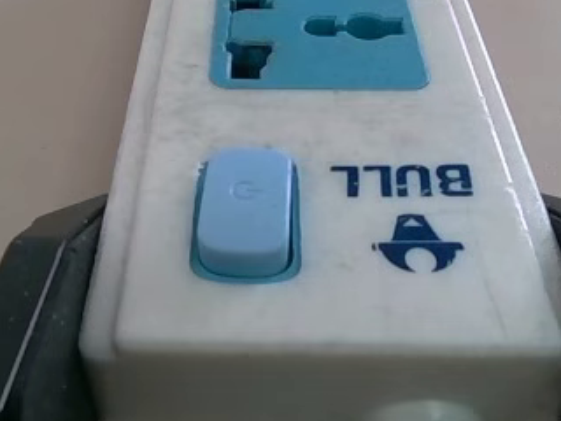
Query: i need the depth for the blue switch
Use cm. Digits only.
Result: 7.9
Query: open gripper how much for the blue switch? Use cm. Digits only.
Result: 1.2
